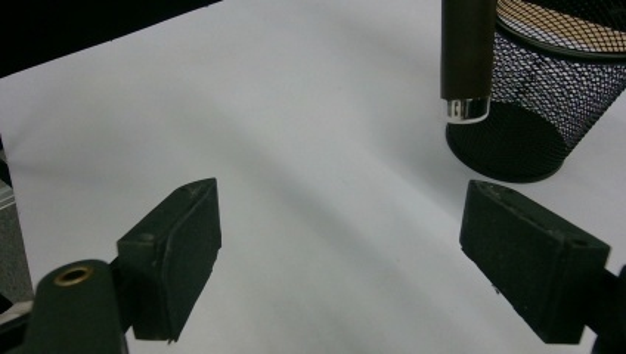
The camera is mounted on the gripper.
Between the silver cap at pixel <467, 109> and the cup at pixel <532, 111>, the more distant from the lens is the cup.
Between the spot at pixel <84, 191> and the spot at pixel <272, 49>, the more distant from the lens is the spot at pixel <272, 49>.
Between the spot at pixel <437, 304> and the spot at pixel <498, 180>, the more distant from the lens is the spot at pixel <498, 180>.
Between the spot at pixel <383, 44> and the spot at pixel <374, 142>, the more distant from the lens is the spot at pixel <383, 44>.
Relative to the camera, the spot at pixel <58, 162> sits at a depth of 26.1 cm.
